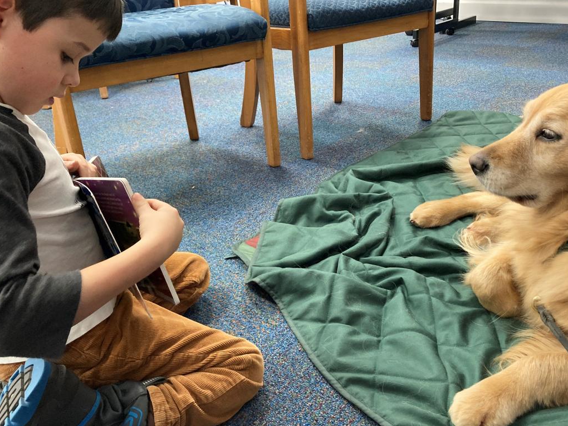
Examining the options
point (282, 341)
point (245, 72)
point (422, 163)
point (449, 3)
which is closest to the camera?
point (282, 341)

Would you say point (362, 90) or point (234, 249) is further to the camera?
point (362, 90)

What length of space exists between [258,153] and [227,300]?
1.01 m

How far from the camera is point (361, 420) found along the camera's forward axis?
91 centimetres

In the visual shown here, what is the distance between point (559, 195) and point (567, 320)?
0.25 meters

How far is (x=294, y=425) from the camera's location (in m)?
0.91

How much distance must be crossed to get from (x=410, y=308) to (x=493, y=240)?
333mm

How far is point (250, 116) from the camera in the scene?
2.41 meters

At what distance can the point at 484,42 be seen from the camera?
3.76 m

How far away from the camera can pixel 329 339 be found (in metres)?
1.06

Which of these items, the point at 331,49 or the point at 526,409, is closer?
the point at 526,409

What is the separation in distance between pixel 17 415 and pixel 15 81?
45 cm

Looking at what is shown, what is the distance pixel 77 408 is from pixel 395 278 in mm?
759

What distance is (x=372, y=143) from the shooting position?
214 cm

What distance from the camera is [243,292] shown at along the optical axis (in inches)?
50.0

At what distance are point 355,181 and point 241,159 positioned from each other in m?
0.59

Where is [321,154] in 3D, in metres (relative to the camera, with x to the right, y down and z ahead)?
(0.16, -0.24, 2.07)

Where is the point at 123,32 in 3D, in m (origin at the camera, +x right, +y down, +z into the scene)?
(-0.48, -0.54, 1.48)

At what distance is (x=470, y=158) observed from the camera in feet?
3.60

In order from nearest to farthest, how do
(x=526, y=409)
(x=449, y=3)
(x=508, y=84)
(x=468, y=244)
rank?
1. (x=526, y=409)
2. (x=468, y=244)
3. (x=508, y=84)
4. (x=449, y=3)

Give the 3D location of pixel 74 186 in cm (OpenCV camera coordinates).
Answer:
(-36, -5, 86)

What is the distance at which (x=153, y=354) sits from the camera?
3.02 feet

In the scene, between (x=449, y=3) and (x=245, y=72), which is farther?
(x=449, y=3)
